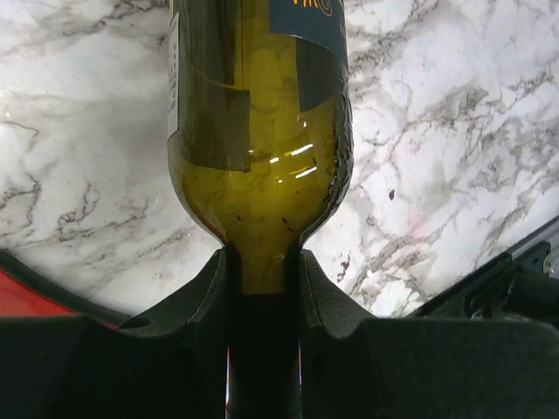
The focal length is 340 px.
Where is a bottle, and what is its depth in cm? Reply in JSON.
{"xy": [258, 118], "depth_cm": 10.9}
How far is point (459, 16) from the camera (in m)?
0.32
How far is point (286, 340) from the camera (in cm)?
12.0
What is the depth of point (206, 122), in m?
0.11
